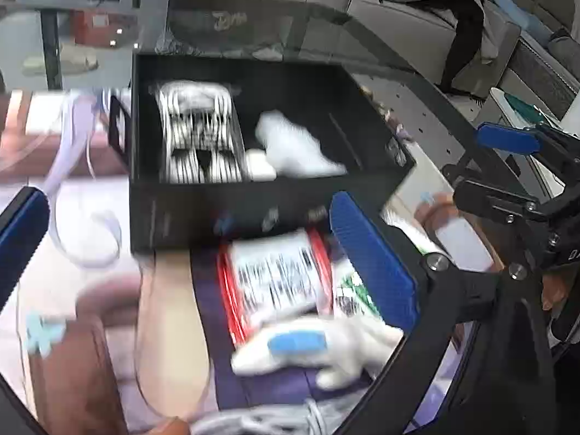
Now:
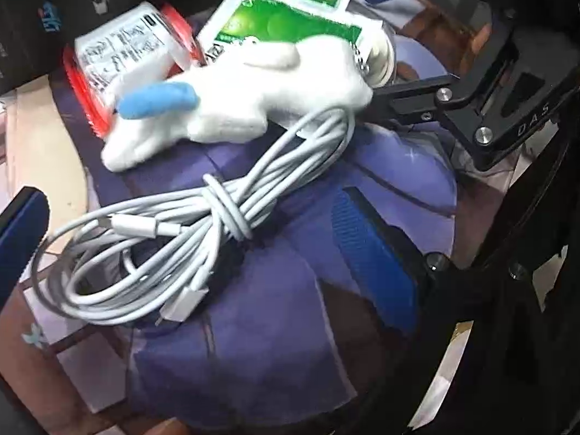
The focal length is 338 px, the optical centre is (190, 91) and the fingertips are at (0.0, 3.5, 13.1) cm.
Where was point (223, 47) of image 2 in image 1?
[349, 295]
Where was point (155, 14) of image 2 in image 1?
[310, 250]
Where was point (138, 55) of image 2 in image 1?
[292, 295]
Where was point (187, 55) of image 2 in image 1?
[325, 302]
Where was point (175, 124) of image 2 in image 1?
[302, 359]
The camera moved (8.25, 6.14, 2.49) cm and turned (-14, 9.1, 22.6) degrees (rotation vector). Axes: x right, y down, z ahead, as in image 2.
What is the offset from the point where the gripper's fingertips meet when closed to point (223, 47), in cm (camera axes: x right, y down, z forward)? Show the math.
Match in image 1: (349, 295)
Lens distortion: too large to triangulate
Depth by eye ≈ 17.1 cm
Right of the camera = (x − centre x) × depth / focal length = (223 − 190) × 17.1 / 338 = 1.7 cm
Down from the camera = (y − centre y) × depth / focal length = (47 − 91) × 17.1 / 338 = -2.2 cm
Offset = (right, down, depth) − fingertips = (1.7, -2.2, 17.1) − (0.0, 3.5, 13.1) = (1.7, -5.7, 4.0) cm
Between the fingers? no
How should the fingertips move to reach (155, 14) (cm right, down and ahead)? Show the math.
Match in image 1: (310, 250)
Lens distortion: too large to triangulate
Depth by eye ≈ 17.4 cm
Right of the camera = (x − centre x) × depth / focal length = (155 − 190) × 17.4 / 338 = -1.8 cm
Down from the camera = (y − centre y) × depth / focal length = (14 − 91) × 17.4 / 338 = -4.0 cm
Offset = (right, down, depth) − fingertips = (-1.8, -4.0, 17.4) − (0.0, 3.5, 13.1) = (-1.8, -7.5, 4.3) cm
Between the fingers? no
